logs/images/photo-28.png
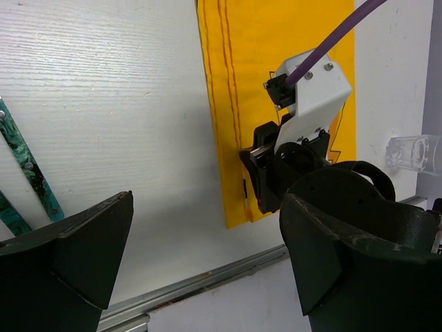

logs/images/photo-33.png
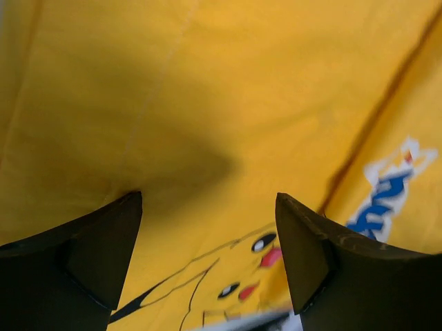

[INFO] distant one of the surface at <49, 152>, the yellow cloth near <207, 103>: The yellow cloth near <207, 103>.
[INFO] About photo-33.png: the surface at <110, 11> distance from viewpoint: 9 centimeters.
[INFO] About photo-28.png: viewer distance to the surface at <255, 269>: 40 centimeters.
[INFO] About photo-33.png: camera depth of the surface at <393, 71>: 20 centimeters.
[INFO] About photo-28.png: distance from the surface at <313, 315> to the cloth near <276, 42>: 35 centimeters.
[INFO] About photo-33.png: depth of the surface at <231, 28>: 12 centimeters.
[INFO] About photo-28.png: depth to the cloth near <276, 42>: 37 centimeters.
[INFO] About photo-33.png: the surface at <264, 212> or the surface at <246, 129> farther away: The surface at <264, 212>.
